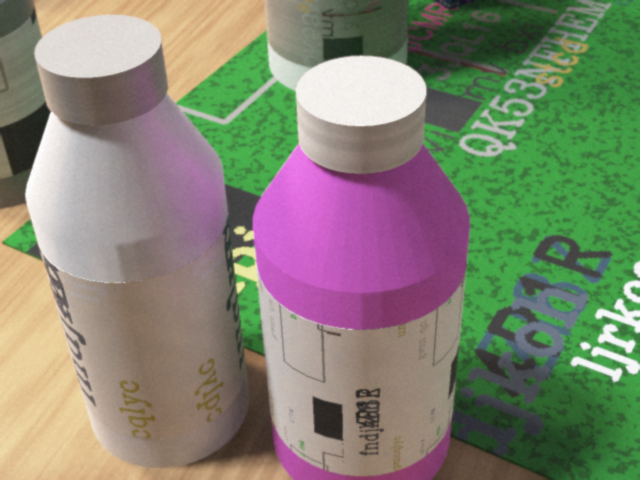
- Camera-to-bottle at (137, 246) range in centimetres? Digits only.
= 23.8
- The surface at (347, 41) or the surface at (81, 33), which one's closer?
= surface at (81, 33)
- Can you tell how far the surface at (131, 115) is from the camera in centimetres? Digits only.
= 22.7
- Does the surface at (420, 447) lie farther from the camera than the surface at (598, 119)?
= no
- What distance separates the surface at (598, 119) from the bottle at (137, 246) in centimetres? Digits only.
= 26.3
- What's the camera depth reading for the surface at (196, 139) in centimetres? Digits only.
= 24.8
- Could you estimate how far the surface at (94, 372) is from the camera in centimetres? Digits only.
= 27.3
